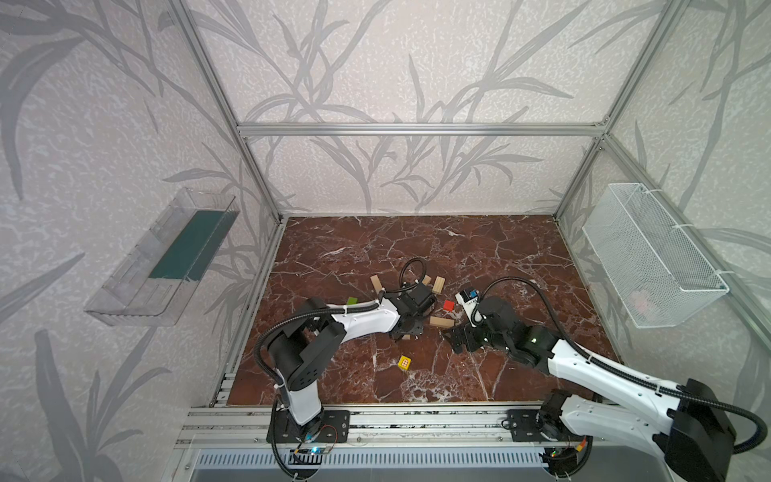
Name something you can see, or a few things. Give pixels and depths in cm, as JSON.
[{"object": "white wire mesh basket", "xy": [656, 272], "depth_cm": 65.0}]
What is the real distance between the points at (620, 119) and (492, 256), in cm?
59.0
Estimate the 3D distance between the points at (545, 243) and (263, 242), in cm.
112.0
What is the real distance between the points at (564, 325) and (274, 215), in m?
1.158
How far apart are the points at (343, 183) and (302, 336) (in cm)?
76.3
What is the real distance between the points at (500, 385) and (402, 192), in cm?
76.3
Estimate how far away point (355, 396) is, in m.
0.805
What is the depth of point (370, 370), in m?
0.846
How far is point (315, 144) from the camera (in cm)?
103.4
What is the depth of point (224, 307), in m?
0.936
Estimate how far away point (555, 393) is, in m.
0.684
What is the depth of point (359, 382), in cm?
82.5
